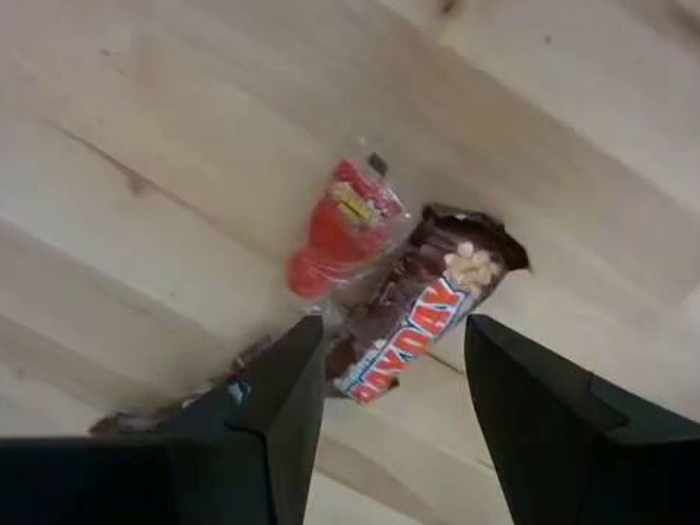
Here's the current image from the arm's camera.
> how far ahead along the gripper direction is the brown bar at (411,324)
Answer in a sentence.
The brown bar at (411,324) lies ahead of the gripper tips, along the gripper axis, by 39 mm.
> Which way, and how far, should the hand shift sideways to be centered on the brown bar at (411,324)? Answer in a sentence.
The left/right displacement of the brown bar at (411,324) relative to the tool tip is 5 mm right.
